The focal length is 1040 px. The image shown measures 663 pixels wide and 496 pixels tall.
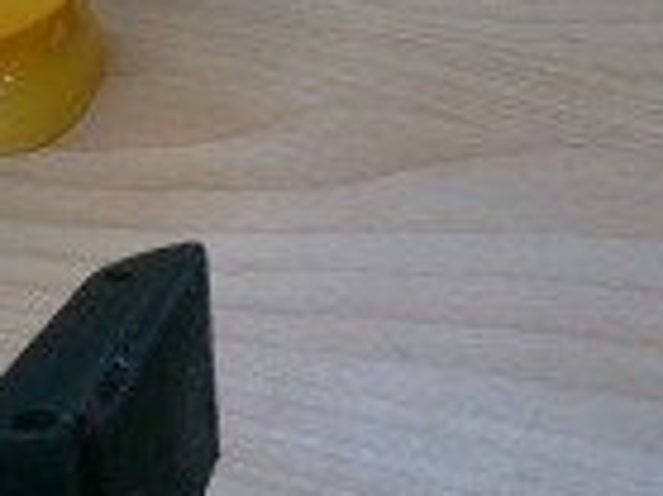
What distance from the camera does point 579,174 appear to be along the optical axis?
194 mm

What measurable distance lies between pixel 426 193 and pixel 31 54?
0.298 ft

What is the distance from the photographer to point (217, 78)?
0.236 metres

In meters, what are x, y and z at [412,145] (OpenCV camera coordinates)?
(0.017, -0.021, 0.209)

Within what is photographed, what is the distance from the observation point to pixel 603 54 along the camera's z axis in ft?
0.701

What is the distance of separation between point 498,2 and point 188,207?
0.084m

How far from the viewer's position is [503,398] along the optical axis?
0.545 feet

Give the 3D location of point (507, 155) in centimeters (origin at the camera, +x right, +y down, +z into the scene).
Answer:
(3.5, -1.8, 20.1)

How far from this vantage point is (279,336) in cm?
18.5

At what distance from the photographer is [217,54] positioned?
0.795 feet

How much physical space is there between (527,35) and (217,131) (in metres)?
0.070

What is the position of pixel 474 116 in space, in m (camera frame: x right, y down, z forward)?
(0.029, -0.027, 0.210)

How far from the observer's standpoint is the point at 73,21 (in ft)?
0.769

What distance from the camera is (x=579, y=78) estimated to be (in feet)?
0.691

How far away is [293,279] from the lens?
0.193m
